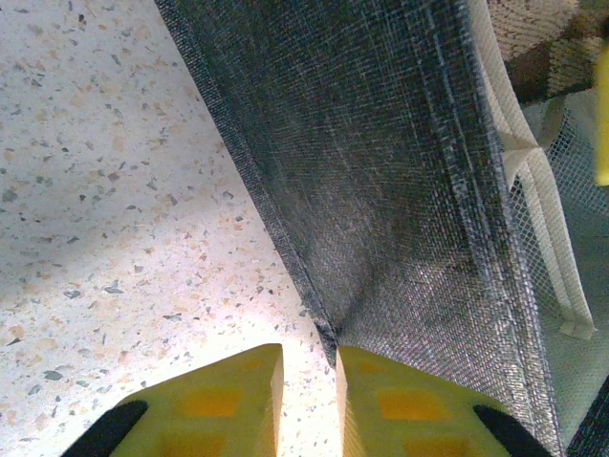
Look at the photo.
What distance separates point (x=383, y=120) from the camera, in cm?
8.0 cm
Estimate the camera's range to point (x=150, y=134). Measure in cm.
13.1 cm
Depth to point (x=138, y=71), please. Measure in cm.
12.7 cm
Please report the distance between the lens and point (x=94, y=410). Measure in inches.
5.0 in
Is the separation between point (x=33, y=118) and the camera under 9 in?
yes
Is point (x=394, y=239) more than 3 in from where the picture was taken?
yes
